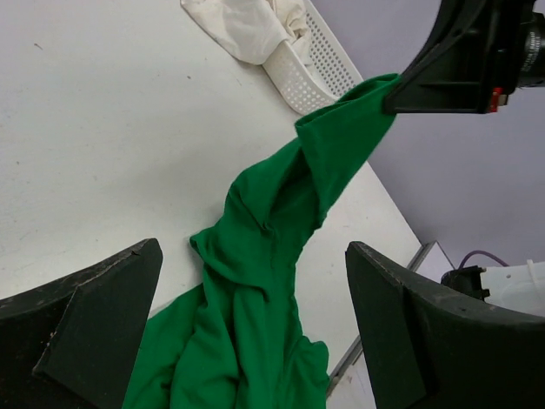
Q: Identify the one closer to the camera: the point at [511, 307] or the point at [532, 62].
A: point at [532, 62]
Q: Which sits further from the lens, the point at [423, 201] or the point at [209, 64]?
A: point at [423, 201]
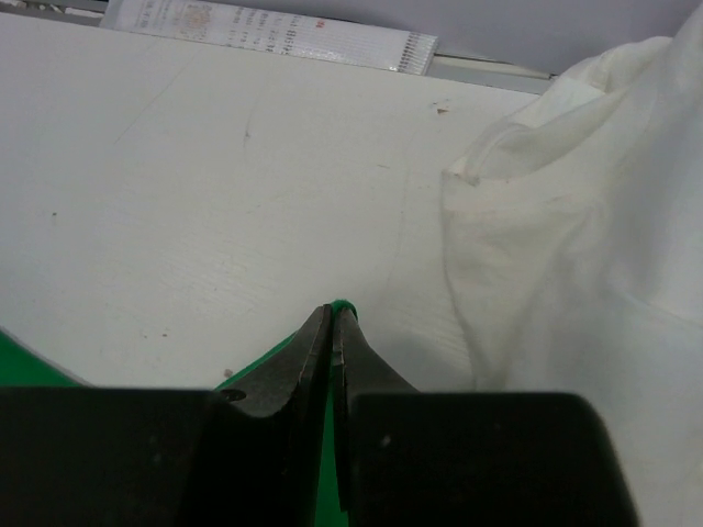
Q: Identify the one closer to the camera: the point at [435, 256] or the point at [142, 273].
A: point at [435, 256]
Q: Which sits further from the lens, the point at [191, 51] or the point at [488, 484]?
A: point at [191, 51]
